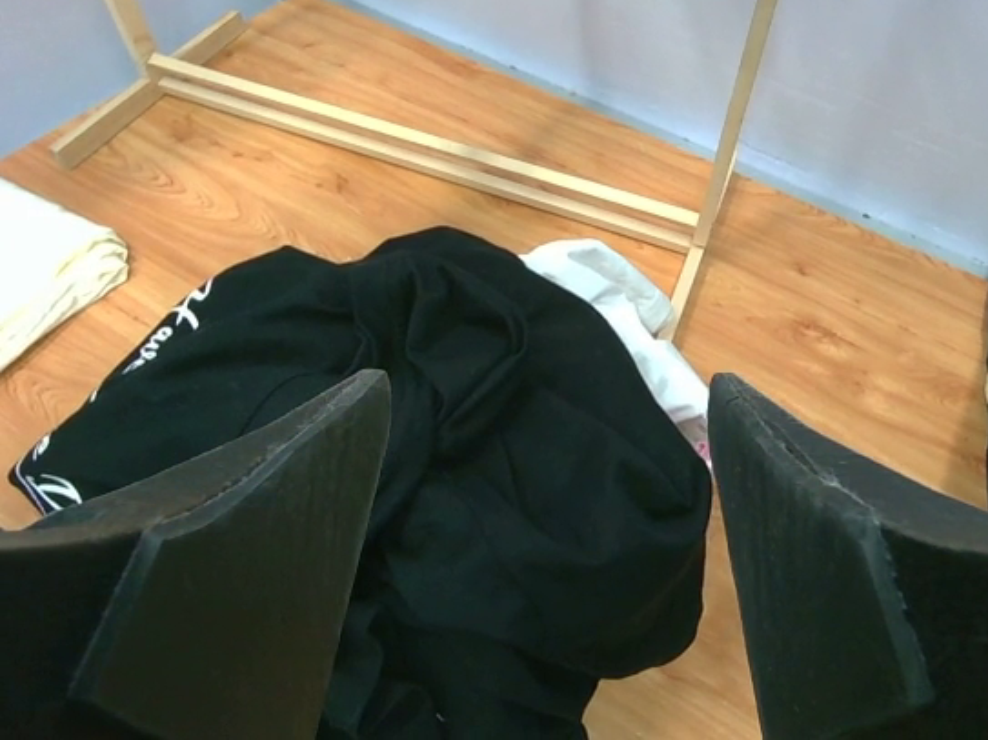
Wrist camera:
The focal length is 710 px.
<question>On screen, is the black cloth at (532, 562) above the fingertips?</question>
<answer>No.</answer>
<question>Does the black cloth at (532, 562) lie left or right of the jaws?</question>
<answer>Left, as far as I can tell.</answer>
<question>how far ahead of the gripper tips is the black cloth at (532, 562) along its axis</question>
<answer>About 1.8 cm along the axis.</answer>
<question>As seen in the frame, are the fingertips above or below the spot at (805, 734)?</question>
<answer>The fingertips appear above the spot at (805, 734) in the frame.</answer>
